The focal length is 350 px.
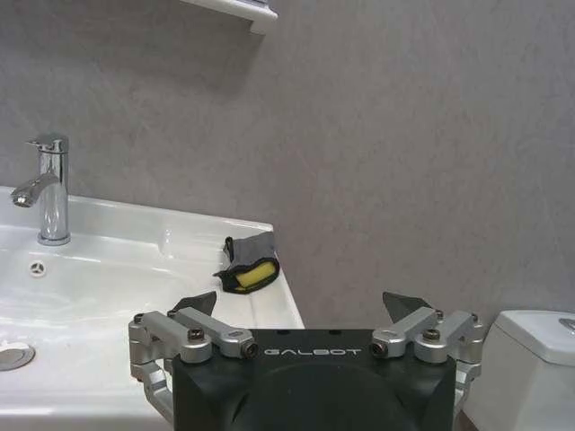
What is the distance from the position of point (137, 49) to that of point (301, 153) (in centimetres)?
36.2

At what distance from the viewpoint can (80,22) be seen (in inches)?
23.38

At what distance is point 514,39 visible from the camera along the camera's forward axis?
2.446ft

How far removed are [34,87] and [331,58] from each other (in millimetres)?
546

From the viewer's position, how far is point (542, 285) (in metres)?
0.978

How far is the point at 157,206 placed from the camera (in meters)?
0.715

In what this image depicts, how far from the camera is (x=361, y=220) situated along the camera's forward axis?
812mm

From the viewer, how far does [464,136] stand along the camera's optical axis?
2.607 ft

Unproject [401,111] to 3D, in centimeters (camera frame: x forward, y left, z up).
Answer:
(75.0, -25.6, 23.0)

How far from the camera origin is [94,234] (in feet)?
2.225

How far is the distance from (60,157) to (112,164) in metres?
0.107

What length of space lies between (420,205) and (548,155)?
0.351 m

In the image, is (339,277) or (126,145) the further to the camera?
(339,277)

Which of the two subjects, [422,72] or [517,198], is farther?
[517,198]

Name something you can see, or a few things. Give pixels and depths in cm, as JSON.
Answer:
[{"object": "towel", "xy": [249, 264], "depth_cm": 60.2}]

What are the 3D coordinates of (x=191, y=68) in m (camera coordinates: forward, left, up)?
(0.648, 0.168, 0.280)

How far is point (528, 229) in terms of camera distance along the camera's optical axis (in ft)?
2.985
